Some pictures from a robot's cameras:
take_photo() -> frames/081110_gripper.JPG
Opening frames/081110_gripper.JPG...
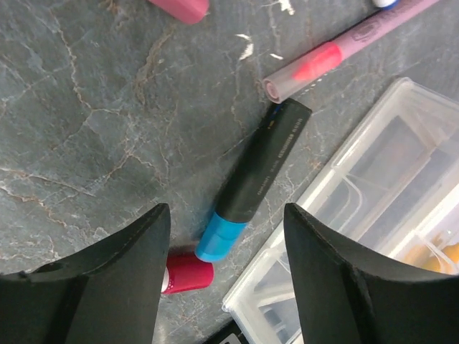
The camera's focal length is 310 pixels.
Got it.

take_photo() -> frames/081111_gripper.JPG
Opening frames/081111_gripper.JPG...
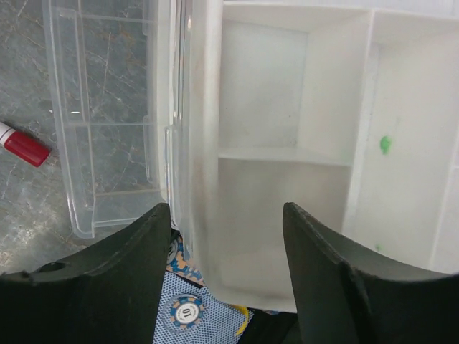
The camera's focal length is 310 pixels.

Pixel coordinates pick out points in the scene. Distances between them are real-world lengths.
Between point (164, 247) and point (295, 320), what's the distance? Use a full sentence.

The distance from point (164, 247) to point (295, 320) is 0.355 m.

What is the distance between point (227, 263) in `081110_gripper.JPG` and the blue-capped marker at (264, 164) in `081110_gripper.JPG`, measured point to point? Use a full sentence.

A straight line from point (227, 263) in `081110_gripper.JPG` to the blue-capped marker at (264, 164) in `081110_gripper.JPG` would be 0.108 m long.

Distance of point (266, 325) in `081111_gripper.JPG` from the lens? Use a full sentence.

The depth of point (266, 325) in `081111_gripper.JPG` is 0.421 m.

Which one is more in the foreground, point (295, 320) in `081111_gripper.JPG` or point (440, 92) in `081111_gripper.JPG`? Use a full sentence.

The nearer to the camera, of point (295, 320) in `081111_gripper.JPG` and point (440, 92) in `081111_gripper.JPG`, is point (440, 92) in `081111_gripper.JPG`.

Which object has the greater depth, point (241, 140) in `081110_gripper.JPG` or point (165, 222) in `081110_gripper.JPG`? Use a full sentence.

Of the pair point (241, 140) in `081110_gripper.JPG` and point (165, 222) in `081110_gripper.JPG`, the one farther out is point (241, 140) in `081110_gripper.JPG`.

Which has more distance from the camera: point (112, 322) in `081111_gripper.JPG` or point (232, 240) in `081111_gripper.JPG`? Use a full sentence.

Of point (232, 240) in `081111_gripper.JPG` and point (112, 322) in `081111_gripper.JPG`, the one sitting further away is point (232, 240) in `081111_gripper.JPG`.

